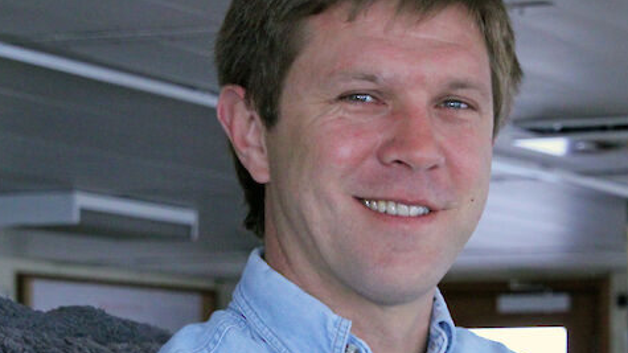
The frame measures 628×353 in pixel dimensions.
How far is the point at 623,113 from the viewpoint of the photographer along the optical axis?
597 cm

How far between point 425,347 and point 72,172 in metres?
6.45

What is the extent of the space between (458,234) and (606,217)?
7.86 metres

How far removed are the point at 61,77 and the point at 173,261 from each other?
708cm

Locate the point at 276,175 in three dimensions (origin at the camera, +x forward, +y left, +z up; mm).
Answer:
(1408, 36, 1)

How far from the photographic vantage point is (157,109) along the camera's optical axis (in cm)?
597

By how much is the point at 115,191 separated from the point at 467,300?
18.1 ft

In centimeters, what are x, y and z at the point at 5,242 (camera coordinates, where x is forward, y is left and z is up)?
(1087, 231, -50)

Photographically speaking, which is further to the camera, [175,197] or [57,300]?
[57,300]

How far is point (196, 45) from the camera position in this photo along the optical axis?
489 cm

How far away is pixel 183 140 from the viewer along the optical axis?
6.69 metres

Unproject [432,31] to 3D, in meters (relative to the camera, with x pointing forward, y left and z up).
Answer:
(1.39, -0.12, 0.14)

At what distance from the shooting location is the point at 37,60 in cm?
497

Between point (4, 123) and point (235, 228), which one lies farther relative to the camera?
point (235, 228)

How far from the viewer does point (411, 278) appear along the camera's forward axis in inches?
52.1

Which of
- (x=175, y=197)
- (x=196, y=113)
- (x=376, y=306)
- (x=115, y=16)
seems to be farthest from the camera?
(x=175, y=197)

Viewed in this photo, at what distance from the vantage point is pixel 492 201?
8.52 m

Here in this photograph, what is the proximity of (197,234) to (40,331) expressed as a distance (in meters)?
8.56

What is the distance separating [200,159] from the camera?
7202mm

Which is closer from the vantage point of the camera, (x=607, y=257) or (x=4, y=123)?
(x=4, y=123)

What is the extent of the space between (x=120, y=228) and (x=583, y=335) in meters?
5.13

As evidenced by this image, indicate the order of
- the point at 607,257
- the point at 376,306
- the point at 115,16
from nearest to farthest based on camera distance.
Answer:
1. the point at 376,306
2. the point at 115,16
3. the point at 607,257

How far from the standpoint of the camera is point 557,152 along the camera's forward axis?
6.45 meters
